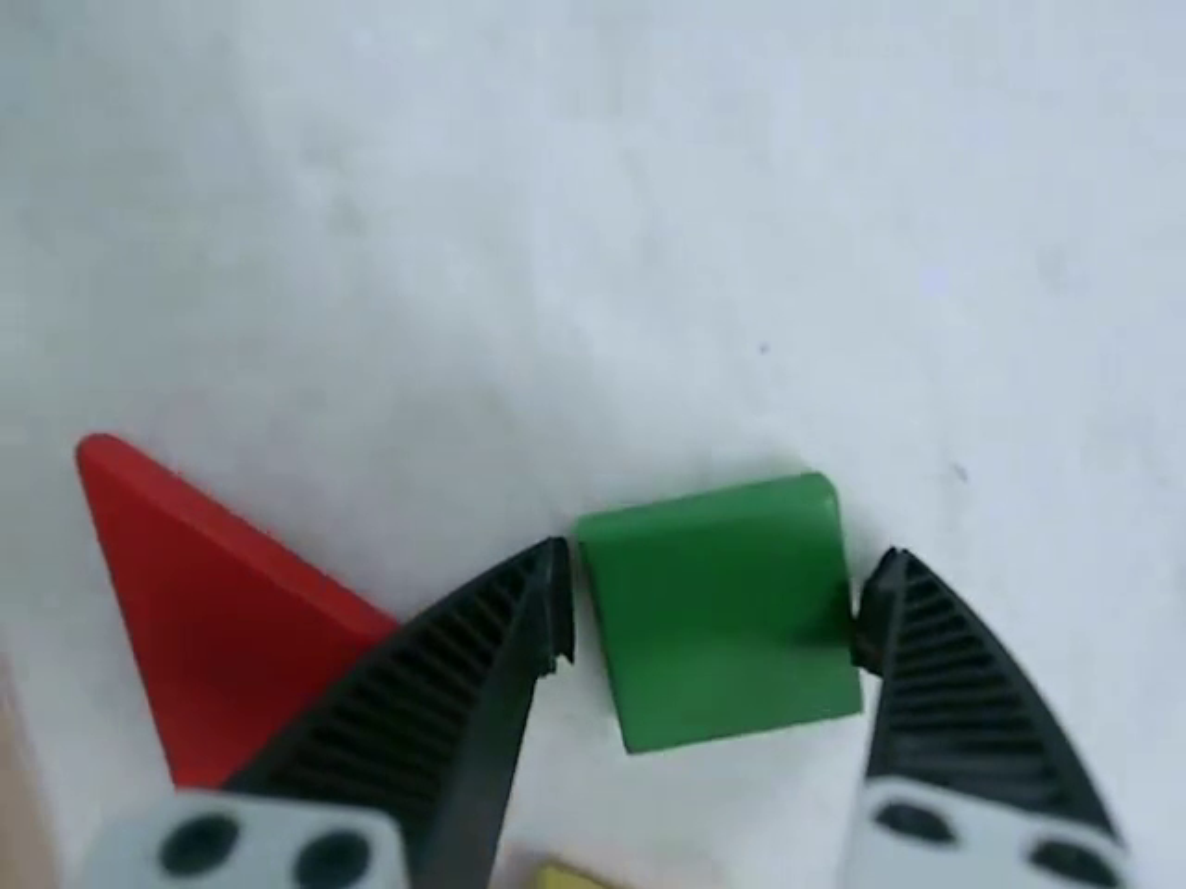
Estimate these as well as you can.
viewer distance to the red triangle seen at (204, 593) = 5 inches
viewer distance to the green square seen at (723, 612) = 5 inches
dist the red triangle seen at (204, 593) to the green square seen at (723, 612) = 3 inches
